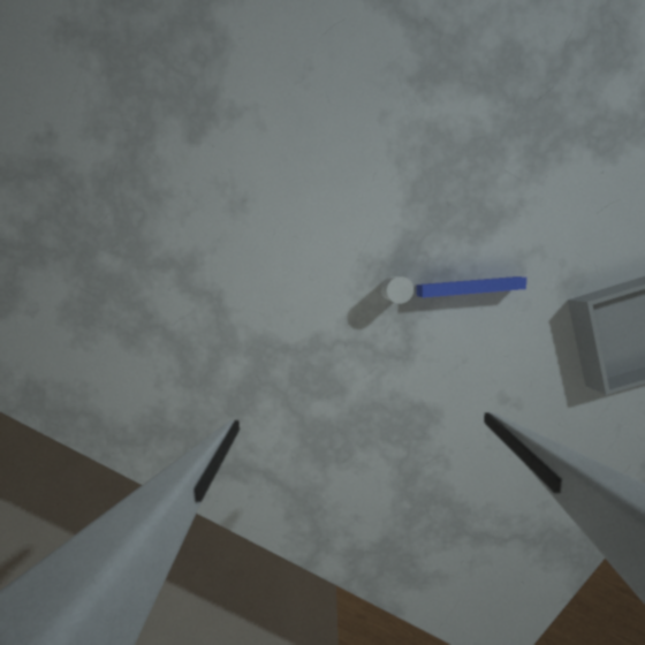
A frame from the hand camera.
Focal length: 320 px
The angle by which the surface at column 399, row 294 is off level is 1 degree.
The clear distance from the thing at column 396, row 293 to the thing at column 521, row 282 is 8 millimetres.
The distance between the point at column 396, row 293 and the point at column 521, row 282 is 83 millimetres.
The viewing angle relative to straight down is 9 degrees.
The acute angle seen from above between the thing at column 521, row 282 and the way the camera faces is 82 degrees.
